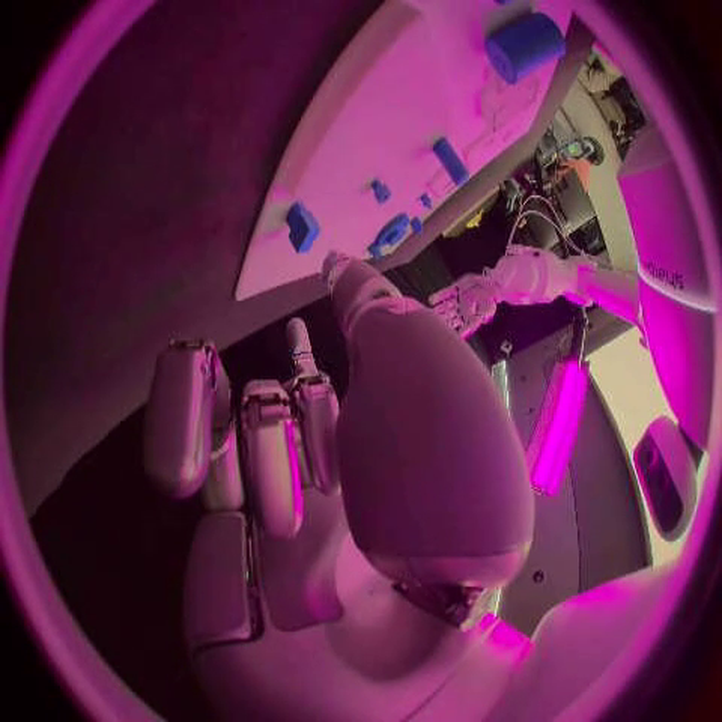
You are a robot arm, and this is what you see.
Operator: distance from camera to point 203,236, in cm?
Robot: 10.1
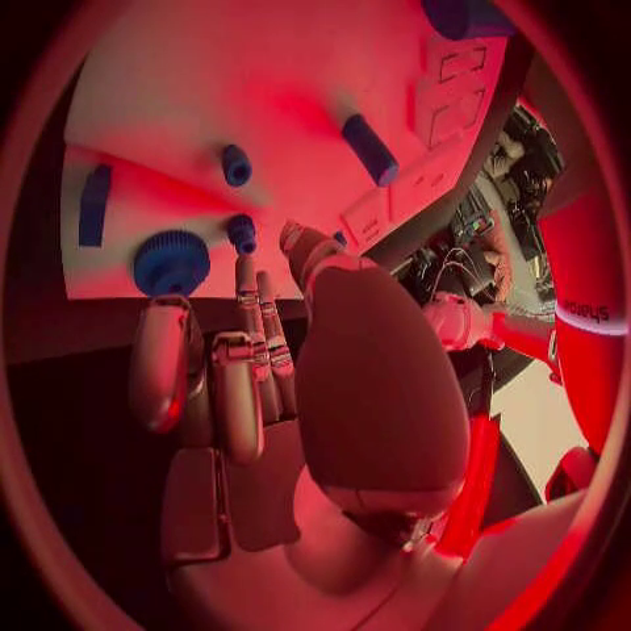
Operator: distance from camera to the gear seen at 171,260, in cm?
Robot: 9.9
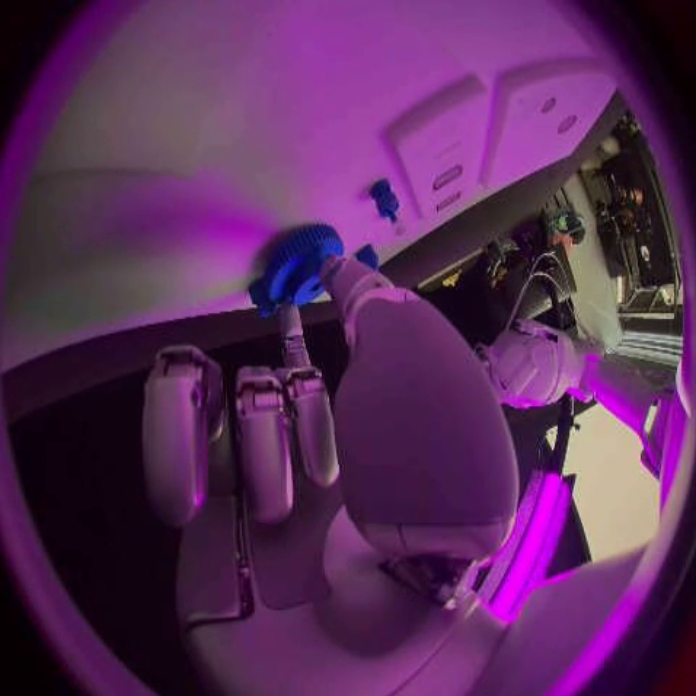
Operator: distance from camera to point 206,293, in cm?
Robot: 11.4
